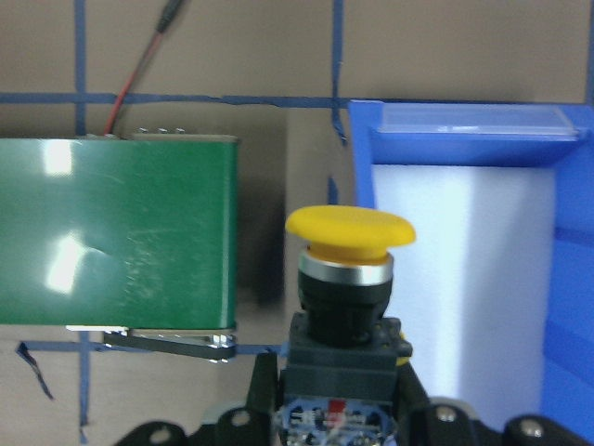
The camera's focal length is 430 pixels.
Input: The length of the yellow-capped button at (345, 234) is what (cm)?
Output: Approximately 4 cm.
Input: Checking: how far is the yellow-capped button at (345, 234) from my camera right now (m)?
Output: The yellow-capped button at (345, 234) sits about 0.14 m away.
